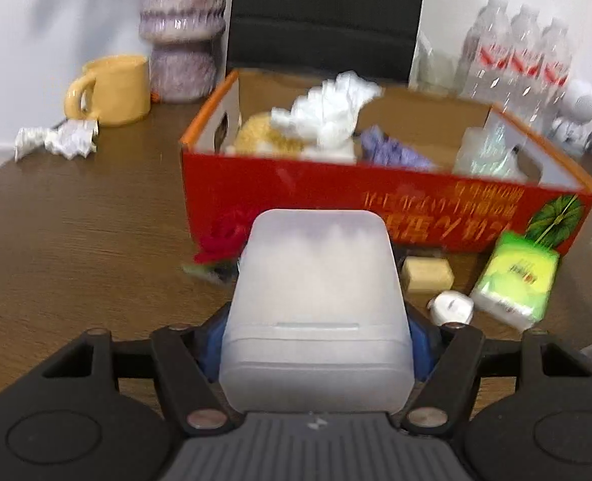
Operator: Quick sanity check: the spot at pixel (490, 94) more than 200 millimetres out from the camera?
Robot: Yes.
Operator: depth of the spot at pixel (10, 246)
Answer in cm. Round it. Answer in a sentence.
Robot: The camera is separated from the spot at pixel (10, 246) by 24 centimetres.
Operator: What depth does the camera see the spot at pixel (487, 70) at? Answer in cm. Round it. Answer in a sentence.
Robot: Measured from the camera, the spot at pixel (487, 70) is 50 centimetres away.
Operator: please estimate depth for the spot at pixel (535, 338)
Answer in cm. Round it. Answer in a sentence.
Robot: In camera coordinates, the spot at pixel (535, 338) has a depth of 8 centimetres.
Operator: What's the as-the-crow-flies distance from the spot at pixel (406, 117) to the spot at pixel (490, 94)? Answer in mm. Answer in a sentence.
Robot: The distance separating the spot at pixel (406, 117) and the spot at pixel (490, 94) is roughly 224 millimetres.
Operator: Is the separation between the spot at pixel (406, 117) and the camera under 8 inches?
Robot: No.
